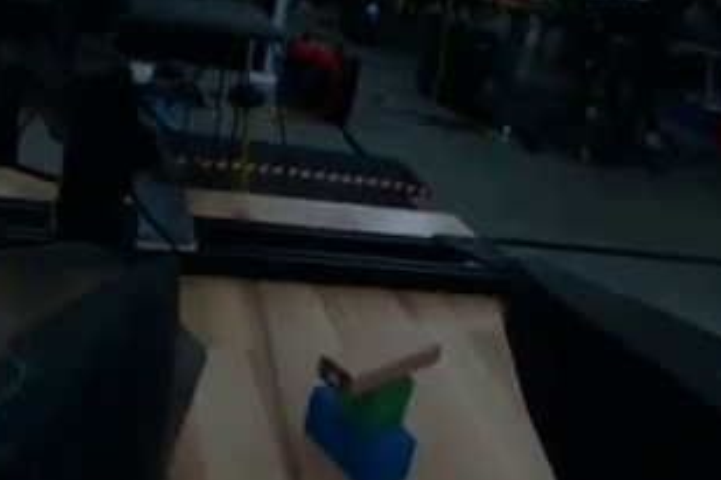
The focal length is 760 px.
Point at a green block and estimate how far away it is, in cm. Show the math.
Location: (374, 408)
Endpoints: (353, 416), (408, 398)
Size in pixels = √((408 − 353)² + (416 − 398)²) = 58 px
Real size ≈ 3.3 cm
Depth = focal length × real size / size in pixels = 760 × 3.3 / 58 = 43.2 cm
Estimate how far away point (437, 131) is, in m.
4.468
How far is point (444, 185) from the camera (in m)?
3.560
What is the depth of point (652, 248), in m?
3.282
